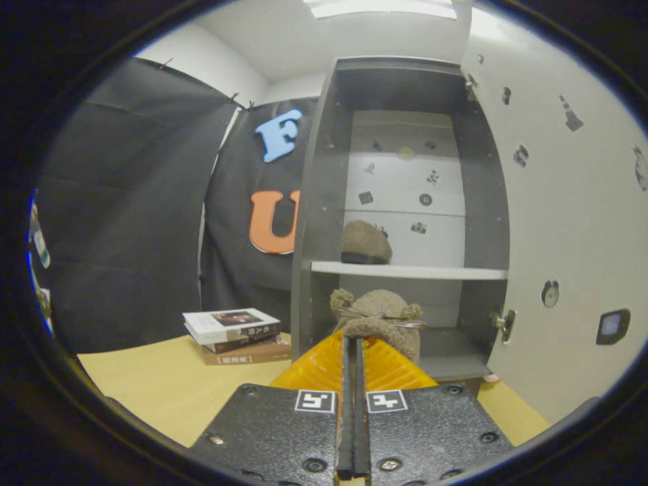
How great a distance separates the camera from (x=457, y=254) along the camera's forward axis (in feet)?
1.66

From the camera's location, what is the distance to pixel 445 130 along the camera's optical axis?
1.823 ft

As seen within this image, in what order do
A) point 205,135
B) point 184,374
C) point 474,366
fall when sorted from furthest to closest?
point 205,135 > point 184,374 > point 474,366

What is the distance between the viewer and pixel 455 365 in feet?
0.84

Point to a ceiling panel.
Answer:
(383, 7)

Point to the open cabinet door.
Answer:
(572, 223)

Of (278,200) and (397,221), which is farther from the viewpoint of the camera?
(278,200)

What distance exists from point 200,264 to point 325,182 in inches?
31.65

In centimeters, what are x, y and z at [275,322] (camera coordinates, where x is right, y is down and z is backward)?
(-14.0, 25.1, -57.2)

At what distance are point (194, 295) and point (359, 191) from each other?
856 mm

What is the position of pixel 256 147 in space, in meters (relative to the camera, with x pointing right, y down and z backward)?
(-0.349, -0.549, -0.983)

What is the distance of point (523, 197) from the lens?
0.689ft

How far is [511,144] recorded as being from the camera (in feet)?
0.71

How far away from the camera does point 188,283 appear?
83.3 cm

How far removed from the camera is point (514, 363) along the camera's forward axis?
0.16 meters

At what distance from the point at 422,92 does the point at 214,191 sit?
98.0 centimetres

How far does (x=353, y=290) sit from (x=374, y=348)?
448mm

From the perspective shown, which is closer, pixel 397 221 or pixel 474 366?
pixel 474 366

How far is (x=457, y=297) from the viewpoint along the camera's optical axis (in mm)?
460
